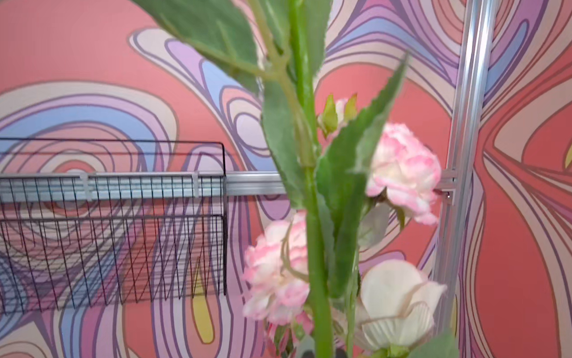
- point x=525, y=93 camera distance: 16.2 inches
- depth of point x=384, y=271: 7.3 inches
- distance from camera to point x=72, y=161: 18.2 inches
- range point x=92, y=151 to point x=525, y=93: 25.0 inches
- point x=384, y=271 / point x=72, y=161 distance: 18.2 inches
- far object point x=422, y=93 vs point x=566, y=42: Point x=422, y=93
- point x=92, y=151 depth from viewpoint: 18.3 inches
